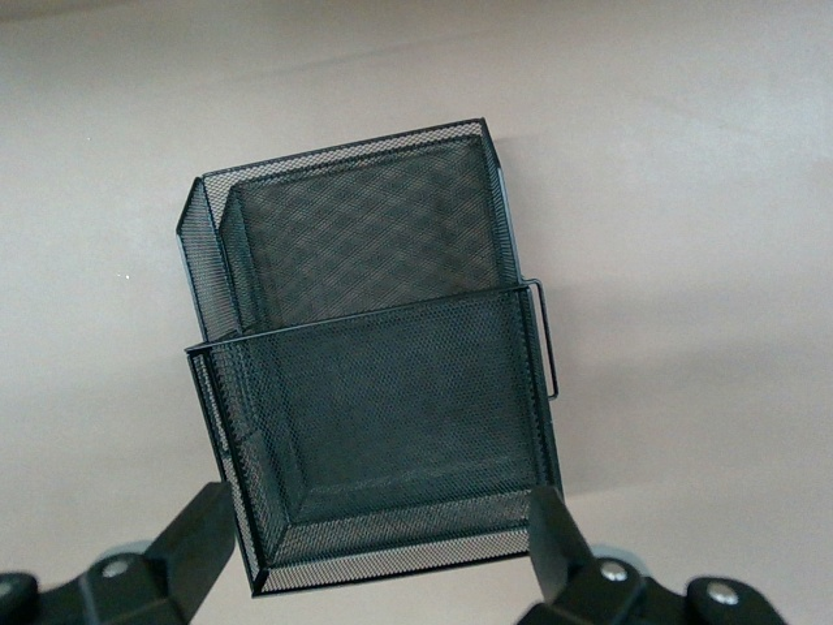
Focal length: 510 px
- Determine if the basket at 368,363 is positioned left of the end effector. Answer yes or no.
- yes
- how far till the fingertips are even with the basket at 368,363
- 341 mm
